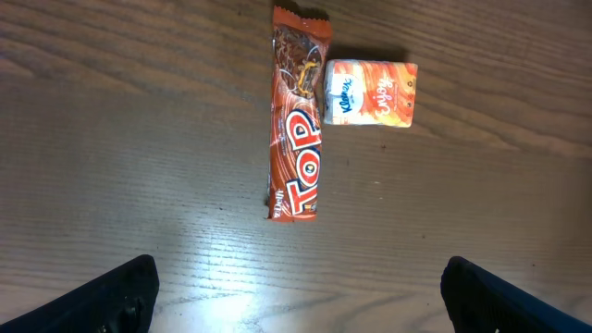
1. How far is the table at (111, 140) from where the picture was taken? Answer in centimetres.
24.2 cm
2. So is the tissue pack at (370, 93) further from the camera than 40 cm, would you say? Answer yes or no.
no
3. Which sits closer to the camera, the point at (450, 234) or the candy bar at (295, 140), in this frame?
the candy bar at (295, 140)
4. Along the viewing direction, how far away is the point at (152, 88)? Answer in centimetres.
23.8 cm
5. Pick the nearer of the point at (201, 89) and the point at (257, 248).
the point at (201, 89)
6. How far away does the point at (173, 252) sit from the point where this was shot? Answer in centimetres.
27.5 cm
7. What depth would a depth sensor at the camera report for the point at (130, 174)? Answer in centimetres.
25.1 cm
